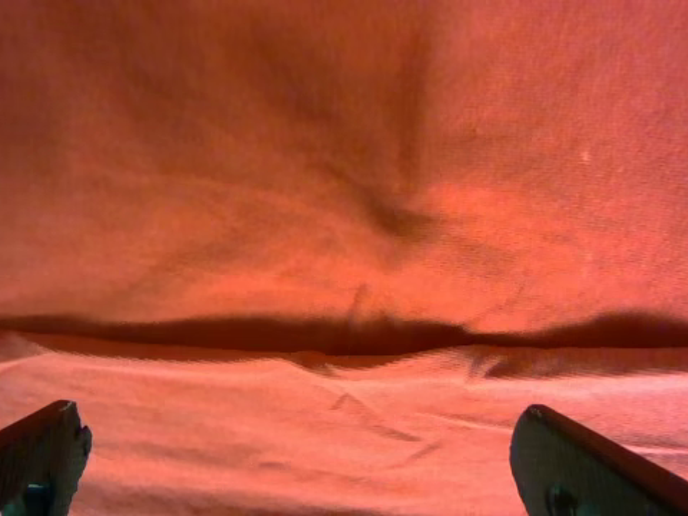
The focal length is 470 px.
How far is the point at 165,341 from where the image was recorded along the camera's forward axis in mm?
159

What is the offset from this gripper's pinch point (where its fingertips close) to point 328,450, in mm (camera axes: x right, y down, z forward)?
(4, 34, 71)

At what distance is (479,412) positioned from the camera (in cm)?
15.0

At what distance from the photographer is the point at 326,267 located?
5.57 inches

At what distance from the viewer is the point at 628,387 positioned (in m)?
0.136

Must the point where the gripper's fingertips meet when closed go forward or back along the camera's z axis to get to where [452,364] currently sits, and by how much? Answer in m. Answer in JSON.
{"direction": "forward", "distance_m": 0.045}

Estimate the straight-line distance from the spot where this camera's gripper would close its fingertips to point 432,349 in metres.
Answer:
0.063

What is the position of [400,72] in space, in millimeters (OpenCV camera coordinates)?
(14, -47, 120)

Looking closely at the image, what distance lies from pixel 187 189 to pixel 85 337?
2.89 inches

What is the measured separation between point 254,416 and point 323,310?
0.166ft

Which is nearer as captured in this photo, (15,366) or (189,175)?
(189,175)

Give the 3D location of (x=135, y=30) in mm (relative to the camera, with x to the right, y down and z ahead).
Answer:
(-58, -63, 123)

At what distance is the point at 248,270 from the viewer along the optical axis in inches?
5.72

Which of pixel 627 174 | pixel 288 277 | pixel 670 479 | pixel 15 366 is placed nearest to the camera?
pixel 670 479

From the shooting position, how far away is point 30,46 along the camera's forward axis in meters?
0.128

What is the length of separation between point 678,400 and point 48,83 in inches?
8.08

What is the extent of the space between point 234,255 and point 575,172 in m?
0.098

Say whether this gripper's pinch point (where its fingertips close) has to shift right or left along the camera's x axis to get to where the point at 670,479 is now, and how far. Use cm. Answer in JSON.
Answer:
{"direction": "right", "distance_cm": 5.4}

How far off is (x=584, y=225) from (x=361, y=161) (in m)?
0.061

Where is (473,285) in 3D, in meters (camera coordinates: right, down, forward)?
(0.037, 0.008, 0.137)

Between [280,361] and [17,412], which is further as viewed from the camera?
[17,412]

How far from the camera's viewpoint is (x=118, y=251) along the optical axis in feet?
0.488

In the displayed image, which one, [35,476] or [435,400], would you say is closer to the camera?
[35,476]

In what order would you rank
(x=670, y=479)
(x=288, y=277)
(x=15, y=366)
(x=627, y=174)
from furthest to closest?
(x=15, y=366) > (x=288, y=277) > (x=627, y=174) > (x=670, y=479)

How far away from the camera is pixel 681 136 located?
11.9 centimetres

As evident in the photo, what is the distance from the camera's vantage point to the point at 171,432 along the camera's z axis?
0.568ft

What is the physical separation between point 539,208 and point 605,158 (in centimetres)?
1.9
